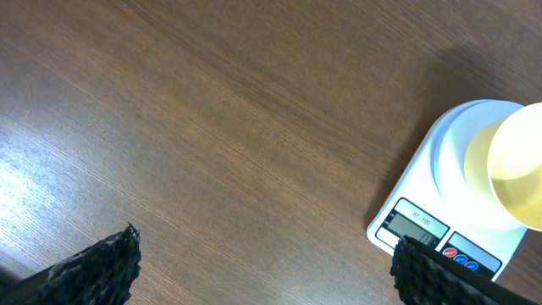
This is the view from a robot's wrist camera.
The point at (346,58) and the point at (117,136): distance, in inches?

11.2

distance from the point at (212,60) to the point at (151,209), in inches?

7.3

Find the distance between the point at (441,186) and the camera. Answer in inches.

11.8

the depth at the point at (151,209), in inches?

12.3

